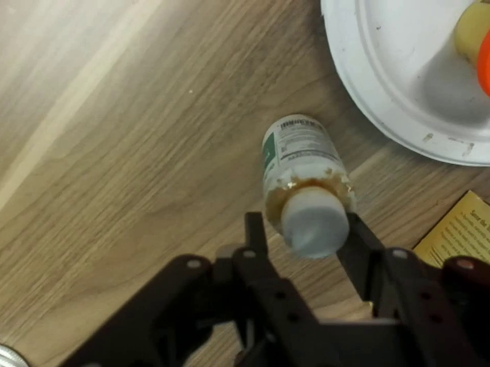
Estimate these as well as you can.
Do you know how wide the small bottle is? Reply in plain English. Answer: The small bottle has a width of 1.5in.
